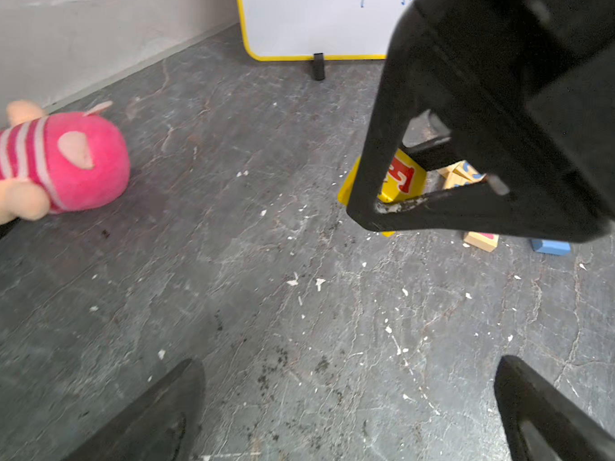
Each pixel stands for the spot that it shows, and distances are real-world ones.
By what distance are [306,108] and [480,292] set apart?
28.6cm

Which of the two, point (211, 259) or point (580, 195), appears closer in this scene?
point (580, 195)

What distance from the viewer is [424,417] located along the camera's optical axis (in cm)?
23.5

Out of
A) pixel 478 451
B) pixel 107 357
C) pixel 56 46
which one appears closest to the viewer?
pixel 478 451

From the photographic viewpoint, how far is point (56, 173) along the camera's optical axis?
0.877 feet

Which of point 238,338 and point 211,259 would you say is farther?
point 211,259

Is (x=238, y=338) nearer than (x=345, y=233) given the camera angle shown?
Yes

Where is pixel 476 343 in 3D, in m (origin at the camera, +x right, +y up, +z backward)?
(0.151, -0.094, -0.256)

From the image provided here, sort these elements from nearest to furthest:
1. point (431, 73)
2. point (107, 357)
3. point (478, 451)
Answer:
point (431, 73), point (478, 451), point (107, 357)

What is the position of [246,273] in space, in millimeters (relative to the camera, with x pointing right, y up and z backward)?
(-53, -35, -289)

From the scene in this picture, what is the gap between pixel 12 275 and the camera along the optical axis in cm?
29.2

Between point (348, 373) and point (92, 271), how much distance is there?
0.764 ft

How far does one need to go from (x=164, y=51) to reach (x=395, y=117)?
0.47 m

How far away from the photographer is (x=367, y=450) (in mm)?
228

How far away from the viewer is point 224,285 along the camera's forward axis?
285mm

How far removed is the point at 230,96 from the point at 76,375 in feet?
0.99

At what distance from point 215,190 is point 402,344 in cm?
23.1

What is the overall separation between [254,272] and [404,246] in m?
0.15

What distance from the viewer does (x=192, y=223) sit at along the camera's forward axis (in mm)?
313

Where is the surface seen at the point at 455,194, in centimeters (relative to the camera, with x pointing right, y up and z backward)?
(4.8, 1.1, -9.1)

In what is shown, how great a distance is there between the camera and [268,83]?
40.4 centimetres

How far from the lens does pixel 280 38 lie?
1.261ft

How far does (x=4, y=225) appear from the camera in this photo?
0.974 feet
